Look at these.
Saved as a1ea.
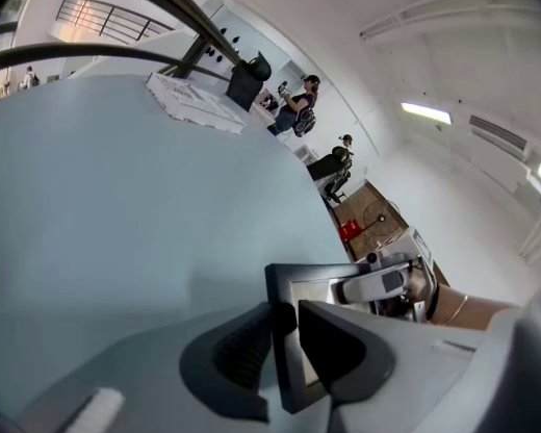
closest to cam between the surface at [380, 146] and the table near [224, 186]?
the table near [224, 186]

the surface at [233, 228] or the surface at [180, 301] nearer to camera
the surface at [180, 301]

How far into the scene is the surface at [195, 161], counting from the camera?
0.225 metres

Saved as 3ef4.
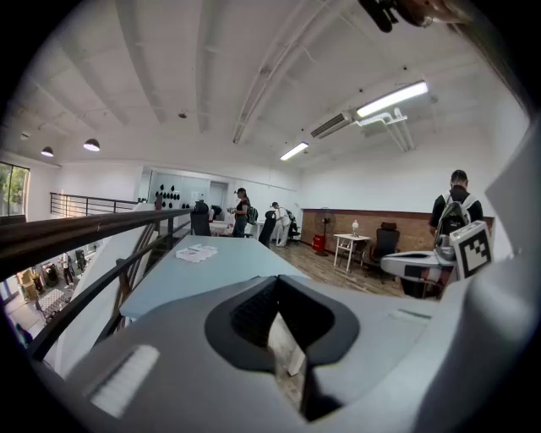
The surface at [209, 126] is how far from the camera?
3.278 metres

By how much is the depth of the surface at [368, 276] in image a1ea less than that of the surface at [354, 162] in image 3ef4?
2.948 metres

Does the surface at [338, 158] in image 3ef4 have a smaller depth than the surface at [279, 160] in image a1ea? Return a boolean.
false

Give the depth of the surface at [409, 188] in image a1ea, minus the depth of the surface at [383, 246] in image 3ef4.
0.628 metres

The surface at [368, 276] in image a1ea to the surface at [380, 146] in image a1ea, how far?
4.726 metres

